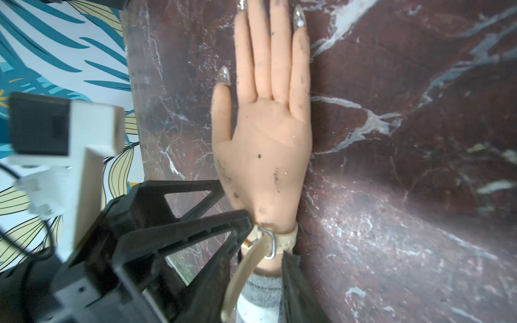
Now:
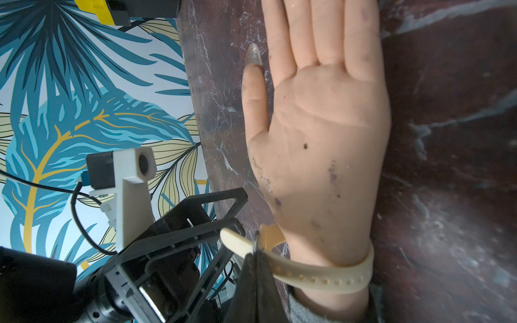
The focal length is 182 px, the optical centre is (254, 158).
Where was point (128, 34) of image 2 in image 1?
[51, 7]
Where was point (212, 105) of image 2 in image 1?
[160, 109]
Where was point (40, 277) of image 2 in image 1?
out of view
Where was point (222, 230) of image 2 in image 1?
moved
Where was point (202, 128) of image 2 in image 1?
[144, 128]
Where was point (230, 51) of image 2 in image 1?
[186, 67]
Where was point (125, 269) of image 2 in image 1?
moved
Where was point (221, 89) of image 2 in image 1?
[172, 96]
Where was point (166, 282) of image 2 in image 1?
moved
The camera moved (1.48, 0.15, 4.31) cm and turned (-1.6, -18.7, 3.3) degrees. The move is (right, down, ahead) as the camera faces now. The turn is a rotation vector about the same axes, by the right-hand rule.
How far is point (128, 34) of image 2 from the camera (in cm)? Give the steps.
Same point in image 1: (51, 7)
Lens distortion: small, but non-square pixels can throw off triangulation
Depth by eye: about 48.9 cm
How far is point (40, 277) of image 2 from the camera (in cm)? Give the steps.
Same point in image 1: out of view, so can't triangulate
Depth by eye: about 14.0 cm
